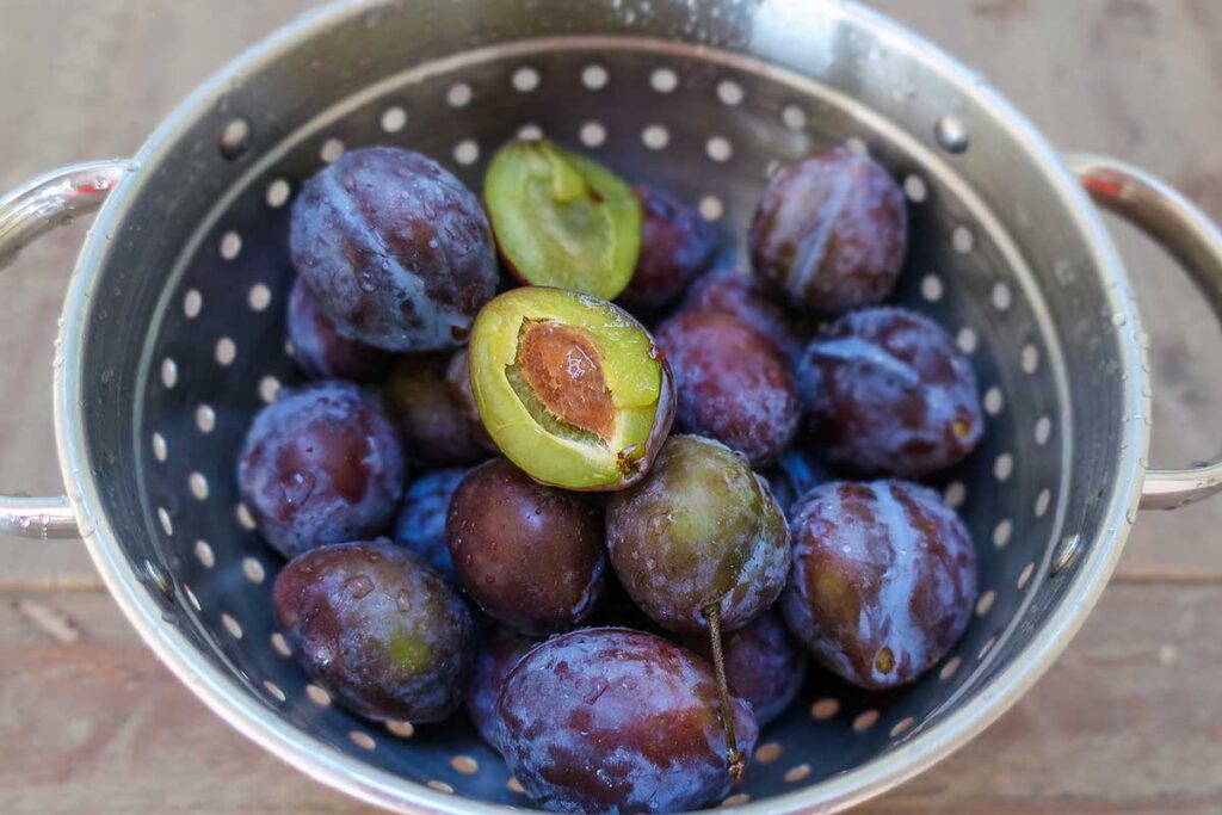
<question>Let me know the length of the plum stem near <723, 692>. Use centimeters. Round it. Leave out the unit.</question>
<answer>3</answer>
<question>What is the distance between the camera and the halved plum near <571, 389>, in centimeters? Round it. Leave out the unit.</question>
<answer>31</answer>
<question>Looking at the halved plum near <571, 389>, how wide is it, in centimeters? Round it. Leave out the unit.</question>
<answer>4</answer>
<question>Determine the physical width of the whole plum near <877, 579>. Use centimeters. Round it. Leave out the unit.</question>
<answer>4</answer>
